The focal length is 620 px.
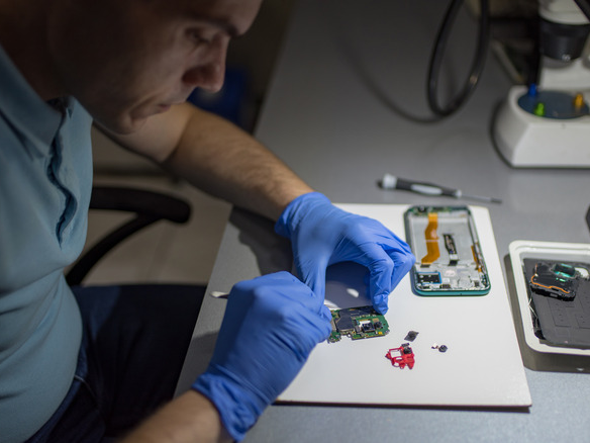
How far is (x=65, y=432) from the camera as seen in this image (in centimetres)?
97

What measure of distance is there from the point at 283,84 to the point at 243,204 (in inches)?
18.2

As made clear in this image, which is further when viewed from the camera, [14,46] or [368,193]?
[368,193]

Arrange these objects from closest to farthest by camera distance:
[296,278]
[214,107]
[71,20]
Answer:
[71,20]
[296,278]
[214,107]

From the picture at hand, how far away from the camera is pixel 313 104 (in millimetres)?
1373

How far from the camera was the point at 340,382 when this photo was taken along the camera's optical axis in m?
0.75

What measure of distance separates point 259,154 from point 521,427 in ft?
2.19

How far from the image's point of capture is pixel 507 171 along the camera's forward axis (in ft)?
3.75

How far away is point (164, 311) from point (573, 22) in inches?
35.3

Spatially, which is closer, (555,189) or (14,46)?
(14,46)

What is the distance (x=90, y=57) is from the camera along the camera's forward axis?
0.70 meters

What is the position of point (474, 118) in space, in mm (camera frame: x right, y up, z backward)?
(383, 219, -1297)

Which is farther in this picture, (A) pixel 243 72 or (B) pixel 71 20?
(A) pixel 243 72

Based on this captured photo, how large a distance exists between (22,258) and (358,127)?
746 millimetres

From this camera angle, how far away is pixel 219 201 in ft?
8.05

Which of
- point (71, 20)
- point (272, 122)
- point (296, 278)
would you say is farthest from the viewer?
point (272, 122)

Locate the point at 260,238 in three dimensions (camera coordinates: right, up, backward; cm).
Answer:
(-6, -3, -103)

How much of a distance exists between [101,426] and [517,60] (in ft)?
3.69

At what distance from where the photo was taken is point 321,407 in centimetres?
74

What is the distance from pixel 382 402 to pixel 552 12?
29.0 inches

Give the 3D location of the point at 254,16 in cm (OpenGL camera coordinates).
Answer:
(-5, 24, -72)

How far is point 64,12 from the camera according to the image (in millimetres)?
674

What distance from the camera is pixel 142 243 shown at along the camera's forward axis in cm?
234
